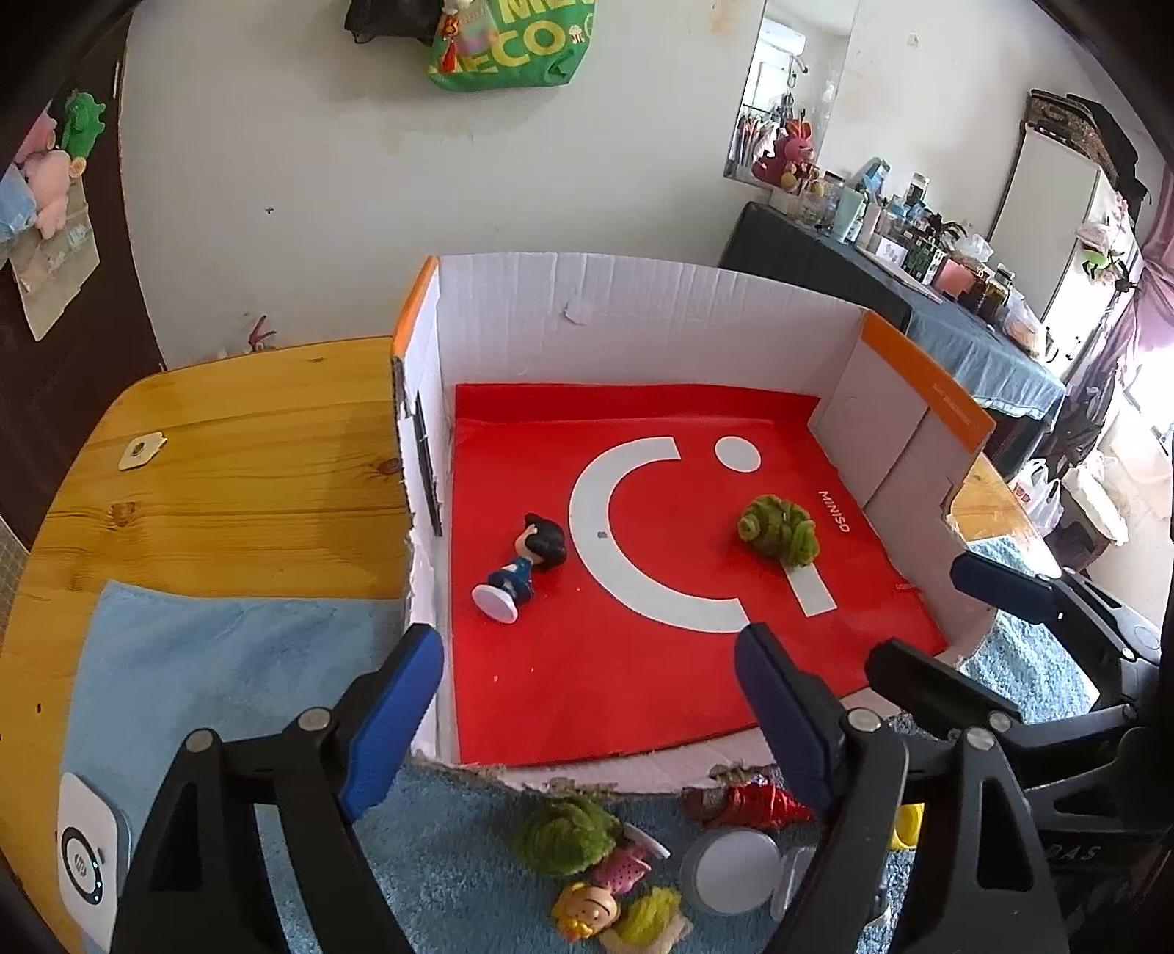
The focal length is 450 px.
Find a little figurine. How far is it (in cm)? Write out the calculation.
Pixel: (540, 548)
Endpoints: (489, 617), (555, 523)
Size in pixels = √((555 - 489)² + (617 - 523)²) = 115 px
Actual size ≈ 5.2 cm
Depth = focal length · actual size / size in pixels = 450 · 5.2 / 115 = 20.3 cm
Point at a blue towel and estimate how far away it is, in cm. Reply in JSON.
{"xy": [230, 650], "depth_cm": 15.3}
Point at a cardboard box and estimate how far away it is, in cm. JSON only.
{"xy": [902, 435], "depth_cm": 23.3}
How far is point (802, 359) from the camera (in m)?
0.274
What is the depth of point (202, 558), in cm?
18.6
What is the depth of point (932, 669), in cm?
9.0
